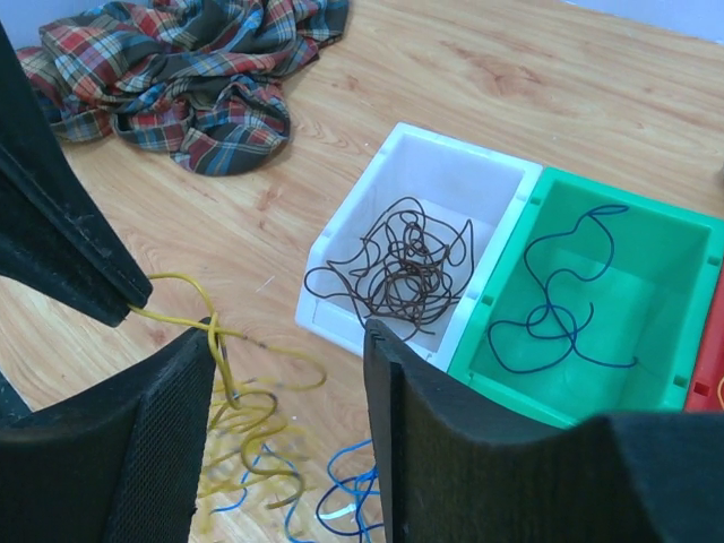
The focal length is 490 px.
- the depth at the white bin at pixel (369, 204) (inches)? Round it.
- 16 in.
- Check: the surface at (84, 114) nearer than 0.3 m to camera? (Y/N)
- N.
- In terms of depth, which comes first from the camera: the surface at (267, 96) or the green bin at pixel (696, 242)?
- The green bin at pixel (696, 242).
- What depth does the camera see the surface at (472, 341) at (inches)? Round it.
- 13 in.
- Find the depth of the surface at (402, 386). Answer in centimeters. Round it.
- 9 cm.
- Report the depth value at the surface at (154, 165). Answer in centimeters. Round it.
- 52 cm.
